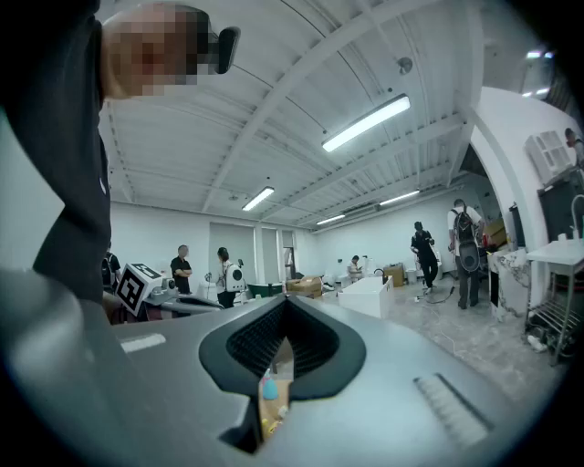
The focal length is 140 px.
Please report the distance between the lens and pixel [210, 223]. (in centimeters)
358.2 centimeters
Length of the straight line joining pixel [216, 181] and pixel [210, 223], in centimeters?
172.4 centimeters
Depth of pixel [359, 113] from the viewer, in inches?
52.5 inches
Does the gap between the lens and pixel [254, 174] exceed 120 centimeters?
yes
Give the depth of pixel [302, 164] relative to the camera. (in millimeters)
2321 millimeters
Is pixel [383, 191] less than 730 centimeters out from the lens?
yes
